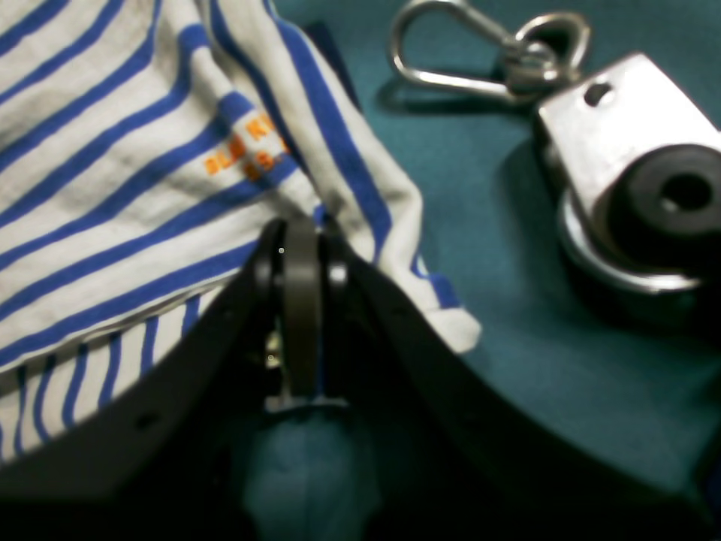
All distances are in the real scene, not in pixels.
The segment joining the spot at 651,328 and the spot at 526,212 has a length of 1.4 in.
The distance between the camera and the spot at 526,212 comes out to 3.7 in.
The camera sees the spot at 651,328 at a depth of 3.6 in.
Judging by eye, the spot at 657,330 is 3.6 in from the camera.
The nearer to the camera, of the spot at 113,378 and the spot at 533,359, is the spot at 533,359.
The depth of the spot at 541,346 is 3.8 in.
